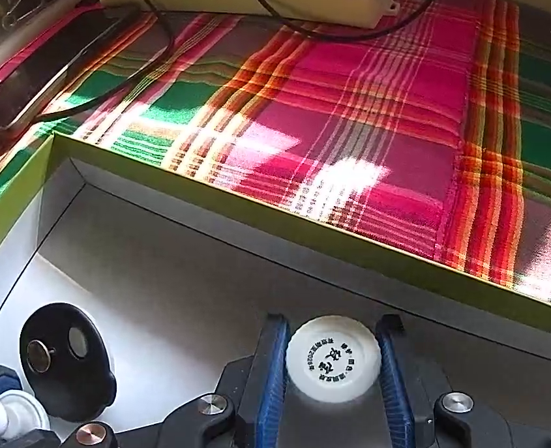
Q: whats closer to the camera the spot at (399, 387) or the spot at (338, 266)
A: Looks like the spot at (399, 387).
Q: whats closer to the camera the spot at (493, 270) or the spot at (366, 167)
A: Looks like the spot at (493, 270).
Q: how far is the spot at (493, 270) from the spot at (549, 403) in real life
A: The distance is about 2 in.
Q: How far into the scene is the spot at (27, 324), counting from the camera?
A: 5 in or so.
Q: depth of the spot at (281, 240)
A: Maybe 5 in.
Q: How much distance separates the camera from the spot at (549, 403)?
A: 4 in, roughly.
